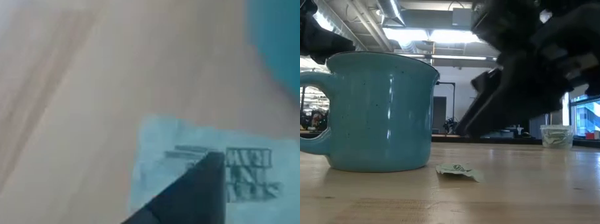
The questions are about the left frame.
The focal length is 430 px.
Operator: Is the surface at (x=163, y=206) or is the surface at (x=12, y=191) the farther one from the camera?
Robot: the surface at (x=12, y=191)
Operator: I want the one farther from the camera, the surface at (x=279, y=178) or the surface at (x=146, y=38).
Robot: the surface at (x=146, y=38)
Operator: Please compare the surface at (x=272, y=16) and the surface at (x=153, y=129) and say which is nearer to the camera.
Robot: the surface at (x=272, y=16)
